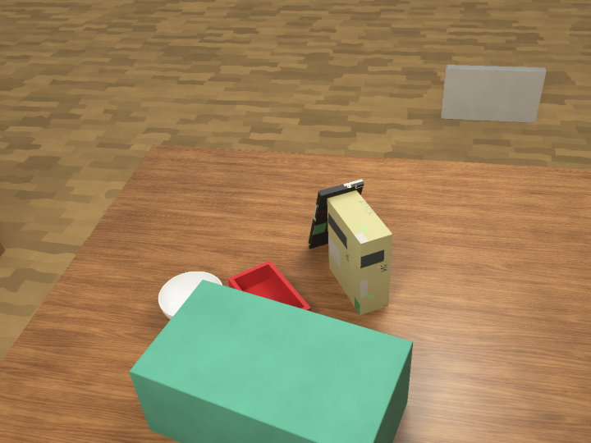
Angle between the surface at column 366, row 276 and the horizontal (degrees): 90
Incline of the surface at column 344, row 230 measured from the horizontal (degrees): 90
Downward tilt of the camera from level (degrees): 39
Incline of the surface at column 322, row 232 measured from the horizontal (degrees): 68
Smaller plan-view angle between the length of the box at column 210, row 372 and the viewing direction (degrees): 63
